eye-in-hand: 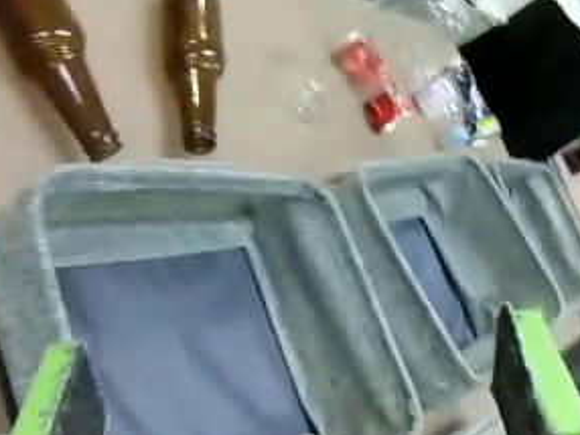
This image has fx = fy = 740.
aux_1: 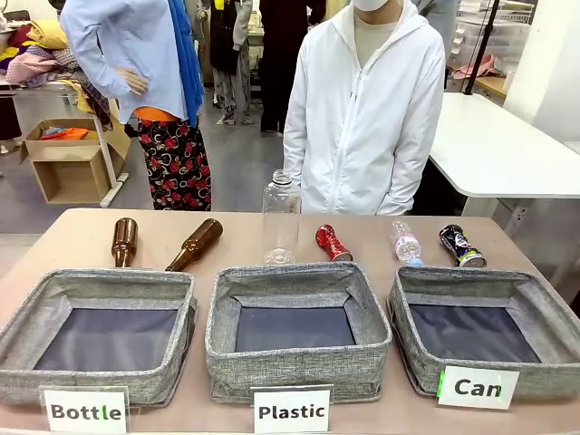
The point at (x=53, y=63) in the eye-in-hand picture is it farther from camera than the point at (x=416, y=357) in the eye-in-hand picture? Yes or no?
no
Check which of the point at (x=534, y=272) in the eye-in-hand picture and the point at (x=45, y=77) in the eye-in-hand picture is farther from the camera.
the point at (x=534, y=272) in the eye-in-hand picture
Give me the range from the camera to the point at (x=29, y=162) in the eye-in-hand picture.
46.4 centimetres
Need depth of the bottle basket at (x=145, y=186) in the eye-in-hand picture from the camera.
44.9 centimetres
